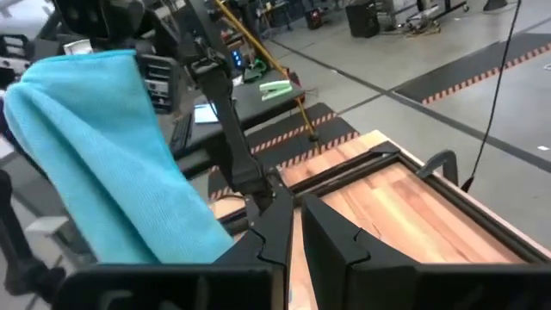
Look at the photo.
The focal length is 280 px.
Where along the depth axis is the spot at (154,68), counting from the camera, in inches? 11.2 inches
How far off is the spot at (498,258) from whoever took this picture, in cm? 45.7 centimeters
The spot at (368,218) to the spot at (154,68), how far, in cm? 53.9 centimeters
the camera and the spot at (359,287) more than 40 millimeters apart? yes
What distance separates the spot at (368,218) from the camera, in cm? 63.6 centimeters
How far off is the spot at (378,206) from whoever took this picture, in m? 0.653 meters
